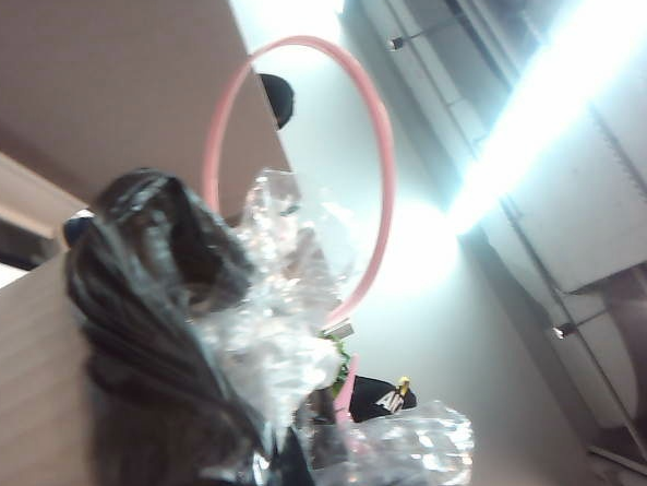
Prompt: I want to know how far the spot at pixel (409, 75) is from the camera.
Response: Close to 517.9cm.

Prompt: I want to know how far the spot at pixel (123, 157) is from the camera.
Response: Close to 68.9cm.

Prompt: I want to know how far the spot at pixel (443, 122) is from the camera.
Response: Close to 490.3cm.

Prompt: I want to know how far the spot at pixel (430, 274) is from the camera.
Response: Close to 495.7cm.

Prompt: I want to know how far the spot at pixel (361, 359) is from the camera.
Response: Close to 470.7cm.

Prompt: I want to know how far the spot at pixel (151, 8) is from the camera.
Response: Close to 48.8cm.

